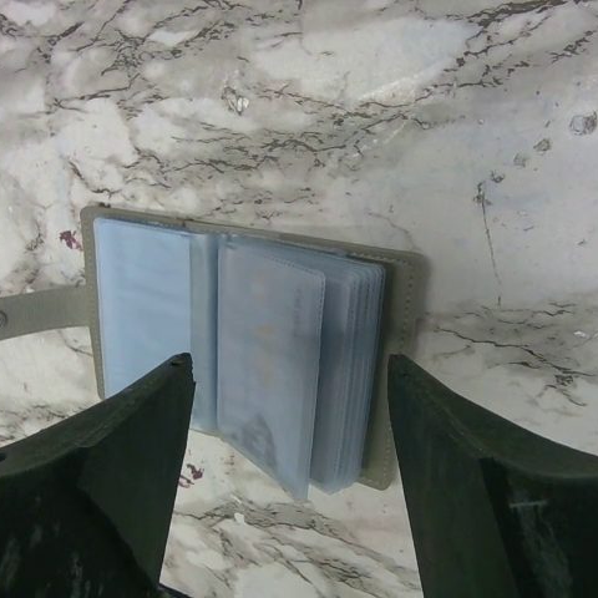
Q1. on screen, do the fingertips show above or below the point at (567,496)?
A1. Above

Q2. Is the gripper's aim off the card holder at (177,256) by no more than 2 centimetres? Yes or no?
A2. No

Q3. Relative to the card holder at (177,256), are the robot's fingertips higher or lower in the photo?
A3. Lower

